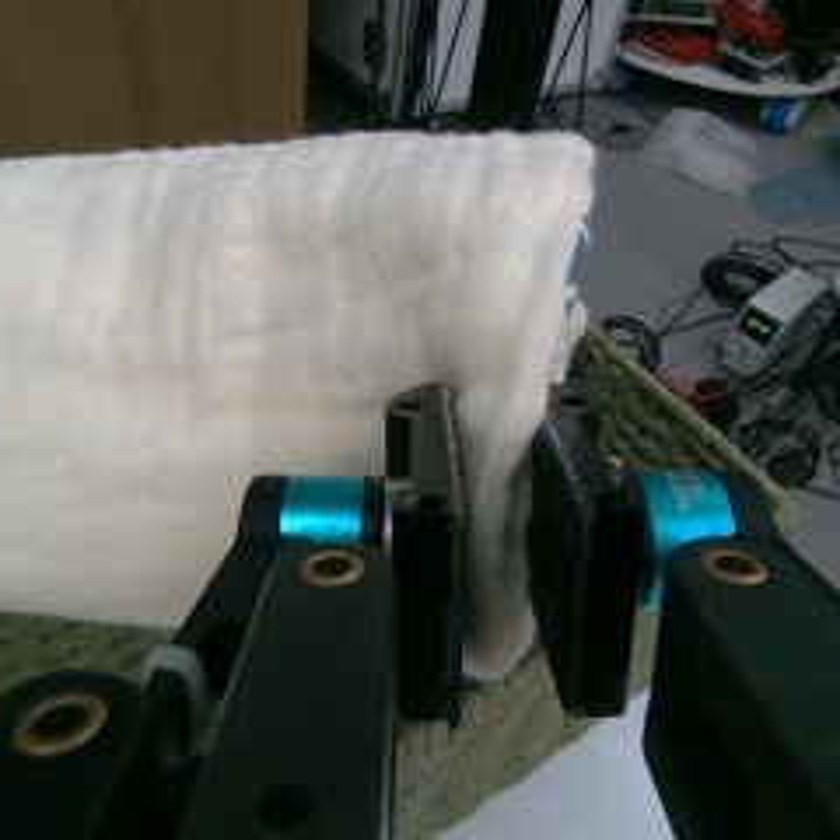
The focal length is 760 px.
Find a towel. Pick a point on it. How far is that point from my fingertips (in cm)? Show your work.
Where the fingertips would meet: at (465, 463), depth ≈ 11.2 cm
Towel: at (5, 355), depth ≈ 13.6 cm
Ahead = object depth − fingertip depth = 13.6 − 11.2 = 2.4 cm
Right of the fingertips ≈ -8.0 cm
Down from the fingertips ≈ -1.8 cm
Straight-line distance = √(ahead² + right² + down²) = √(2.4² + (-8.0)² + (-1.8)²) = 8.5 cm
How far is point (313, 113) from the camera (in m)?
2.05
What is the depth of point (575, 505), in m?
0.08
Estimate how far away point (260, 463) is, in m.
0.14
